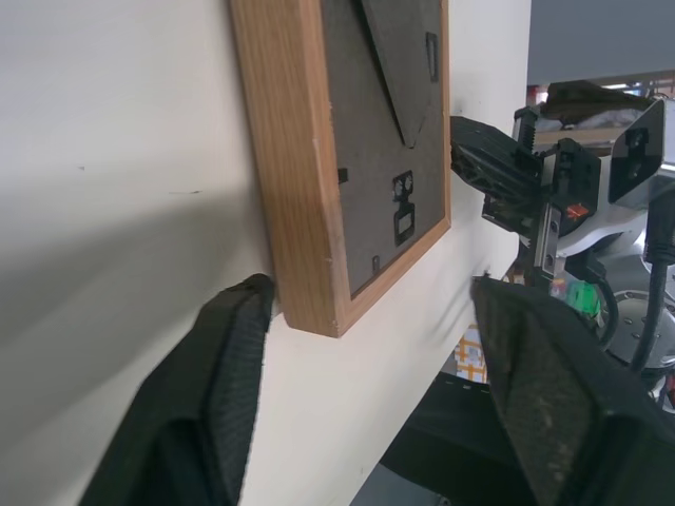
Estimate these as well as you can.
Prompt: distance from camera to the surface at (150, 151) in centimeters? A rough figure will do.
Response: Around 9 cm.

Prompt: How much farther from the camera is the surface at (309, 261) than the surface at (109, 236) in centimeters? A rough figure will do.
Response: It's 3 cm deeper.

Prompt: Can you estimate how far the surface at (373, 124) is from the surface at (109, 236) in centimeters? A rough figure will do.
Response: Around 8 cm.

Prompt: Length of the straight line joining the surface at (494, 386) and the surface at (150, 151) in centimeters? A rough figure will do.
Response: Approximately 9 cm.

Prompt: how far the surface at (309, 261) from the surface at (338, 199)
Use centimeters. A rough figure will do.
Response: 2 cm

